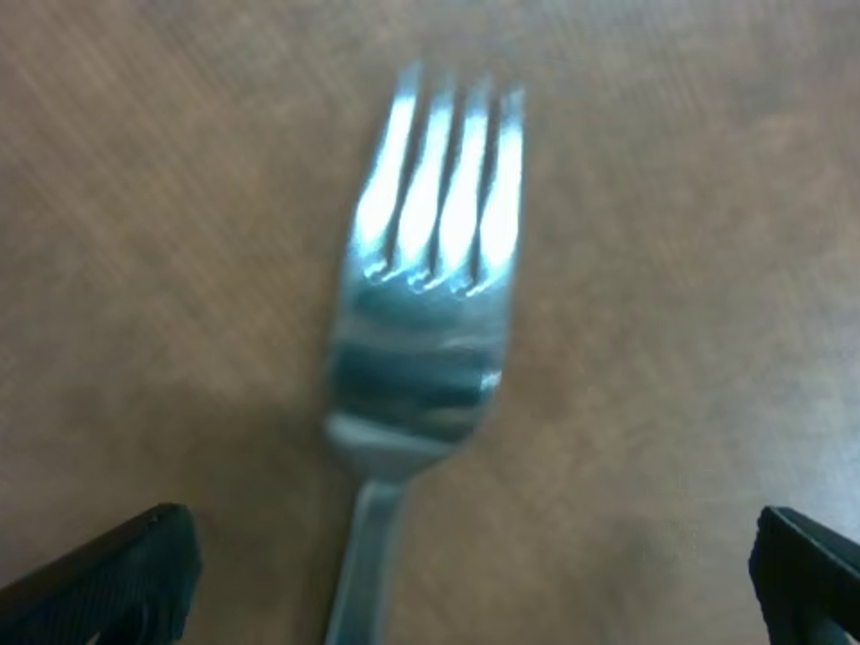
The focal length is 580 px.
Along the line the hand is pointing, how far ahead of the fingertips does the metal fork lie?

Still 0.021 metres.

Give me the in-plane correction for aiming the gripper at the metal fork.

Shift it 0.006 metres left and 0.041 metres up.

